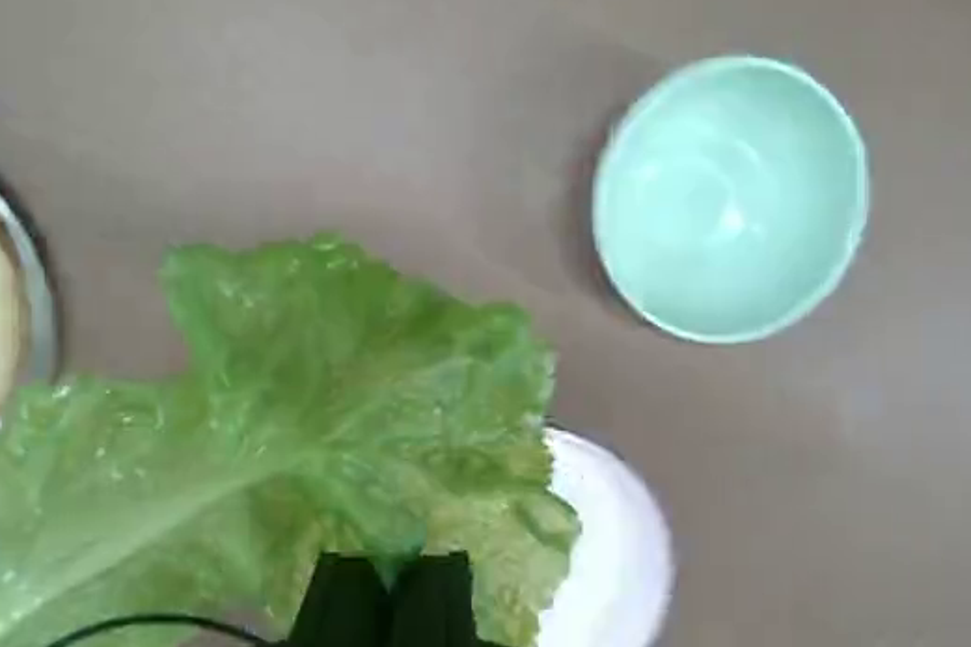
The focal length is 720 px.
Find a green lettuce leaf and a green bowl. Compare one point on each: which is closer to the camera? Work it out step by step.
Green lettuce leaf: pixel (345, 454), depth ≈ 14.1 cm
Green bowl: pixel (729, 207), depth ≈ 35.2 cm
Comparison: 14.1 < 35.2
Answer: green lettuce leaf
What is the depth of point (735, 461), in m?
0.40
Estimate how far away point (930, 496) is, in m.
0.41
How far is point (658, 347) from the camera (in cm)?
37.7
